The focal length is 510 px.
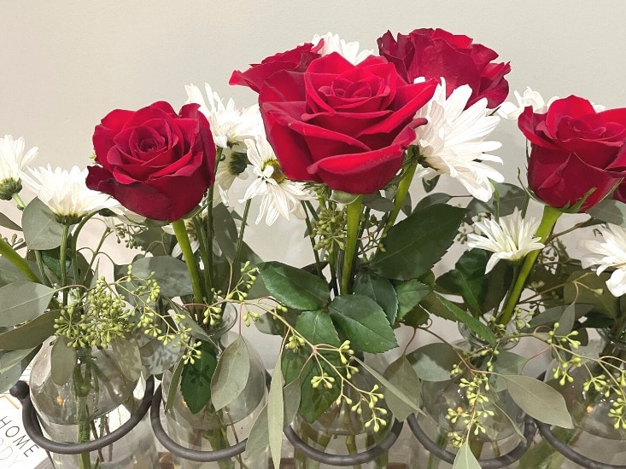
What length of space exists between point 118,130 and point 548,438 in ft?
1.86

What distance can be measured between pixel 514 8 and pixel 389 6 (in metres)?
0.15

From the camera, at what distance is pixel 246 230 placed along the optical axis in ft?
2.46

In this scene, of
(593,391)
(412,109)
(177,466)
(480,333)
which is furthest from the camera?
(177,466)

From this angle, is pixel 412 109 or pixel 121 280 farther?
pixel 121 280

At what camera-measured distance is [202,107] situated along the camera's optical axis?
0.50 metres

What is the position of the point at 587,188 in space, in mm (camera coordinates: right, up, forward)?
(226, 38, 420)

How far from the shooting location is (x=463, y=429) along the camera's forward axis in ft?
1.95

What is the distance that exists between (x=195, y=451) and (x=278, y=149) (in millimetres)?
377

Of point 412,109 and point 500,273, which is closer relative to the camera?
point 412,109

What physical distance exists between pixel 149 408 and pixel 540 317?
0.47 meters

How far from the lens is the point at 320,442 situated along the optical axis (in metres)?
0.60

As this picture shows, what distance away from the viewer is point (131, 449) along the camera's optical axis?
0.66 metres

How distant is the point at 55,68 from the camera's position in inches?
26.8

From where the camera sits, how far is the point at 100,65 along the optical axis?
67cm

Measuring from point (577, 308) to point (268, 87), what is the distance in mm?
394

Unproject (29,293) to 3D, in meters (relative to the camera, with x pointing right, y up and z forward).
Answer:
(-0.27, -0.06, 0.48)

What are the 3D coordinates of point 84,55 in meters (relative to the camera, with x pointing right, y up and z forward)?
(-0.30, 0.24, 0.67)

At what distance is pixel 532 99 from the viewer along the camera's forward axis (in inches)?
20.0

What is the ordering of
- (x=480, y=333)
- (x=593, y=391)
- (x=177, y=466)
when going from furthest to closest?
(x=177, y=466) > (x=593, y=391) > (x=480, y=333)

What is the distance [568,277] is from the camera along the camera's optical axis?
0.58 metres

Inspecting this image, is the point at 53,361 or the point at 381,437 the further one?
the point at 381,437

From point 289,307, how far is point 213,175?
0.54ft
